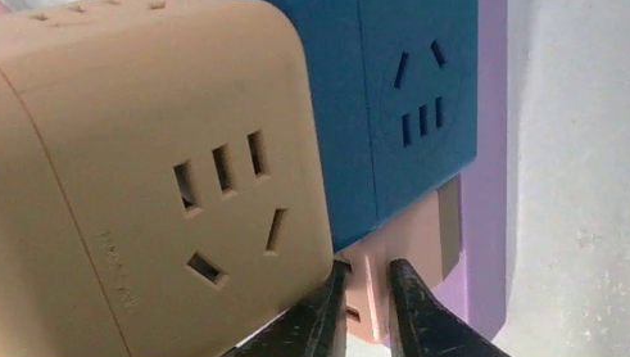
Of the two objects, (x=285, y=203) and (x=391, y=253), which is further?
(x=391, y=253)

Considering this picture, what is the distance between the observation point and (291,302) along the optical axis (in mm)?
111

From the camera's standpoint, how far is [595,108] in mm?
159

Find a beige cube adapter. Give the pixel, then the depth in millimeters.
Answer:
(117, 177), 83 millimeters

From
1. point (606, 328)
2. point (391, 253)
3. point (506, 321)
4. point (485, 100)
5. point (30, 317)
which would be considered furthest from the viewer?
point (506, 321)

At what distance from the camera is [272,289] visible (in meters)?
0.107

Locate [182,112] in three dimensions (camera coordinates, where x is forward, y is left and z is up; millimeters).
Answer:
(87, 20, 10)

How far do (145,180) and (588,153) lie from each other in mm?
137

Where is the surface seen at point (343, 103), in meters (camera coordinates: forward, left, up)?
(0.114, -0.006, 0.015)

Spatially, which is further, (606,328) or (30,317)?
(606,328)

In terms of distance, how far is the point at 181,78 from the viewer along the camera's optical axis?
0.087m

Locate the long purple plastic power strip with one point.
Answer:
(483, 150)

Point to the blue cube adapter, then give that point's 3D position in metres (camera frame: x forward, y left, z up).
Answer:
[399, 87], at (0.125, -0.019, 0.020)

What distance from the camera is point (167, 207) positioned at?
89 millimetres

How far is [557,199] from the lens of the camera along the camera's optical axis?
18.0 centimetres

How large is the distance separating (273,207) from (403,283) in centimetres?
3.5

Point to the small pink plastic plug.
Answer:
[418,253]

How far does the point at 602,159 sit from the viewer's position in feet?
0.537

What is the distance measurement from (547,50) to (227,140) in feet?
0.371

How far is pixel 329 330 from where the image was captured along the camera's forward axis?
0.314ft
